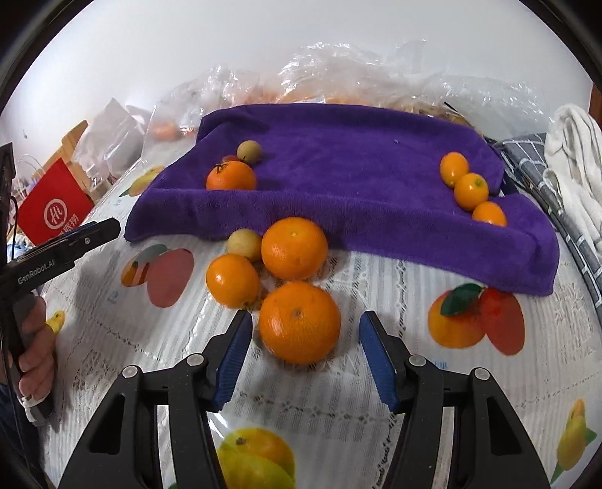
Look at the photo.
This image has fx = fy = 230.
### Taking the mandarin at [300, 316] as the starting point, is the purple towel at [358, 170] up or down in the frame?
up

### Is a gripper opening of 6 centimetres wide enough to fit around the mandarin at [300, 316]?
yep

### camera frame: the location of the purple towel at [358, 170] relative to the yellow-green fruit at [243, 242], as left/right, up/down, forward/back distances? [cm] Round it.
9 to the right; 7 up; 7 forward

### Is the purple towel at [358, 170] a place that the mandarin at [300, 316] reaches by moving closer to the camera or farther from the camera?
farther

